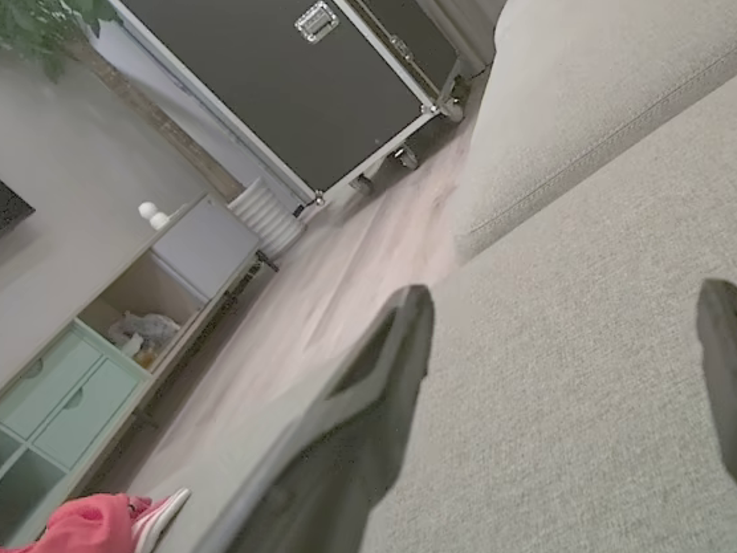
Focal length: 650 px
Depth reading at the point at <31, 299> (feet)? ~9.7 feet
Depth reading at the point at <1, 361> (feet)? ~9.0 feet
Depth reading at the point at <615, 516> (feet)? ~0.7 feet
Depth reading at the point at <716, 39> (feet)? ~1.8 feet
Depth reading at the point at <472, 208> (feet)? ~2.4 feet
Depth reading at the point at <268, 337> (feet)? ~8.5 feet
